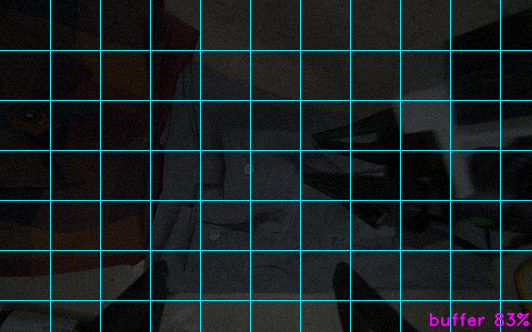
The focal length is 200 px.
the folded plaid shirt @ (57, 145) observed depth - 5.9 inches
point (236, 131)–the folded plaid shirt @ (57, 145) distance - 6.1 inches
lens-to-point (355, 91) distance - 13.0 inches
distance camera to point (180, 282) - 8.3 inches
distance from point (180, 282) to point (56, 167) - 6.2 inches
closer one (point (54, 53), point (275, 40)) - point (54, 53)
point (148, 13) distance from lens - 6.6 inches
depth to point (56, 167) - 5.9 inches
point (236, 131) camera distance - 8.0 inches
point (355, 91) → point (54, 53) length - 14.4 inches
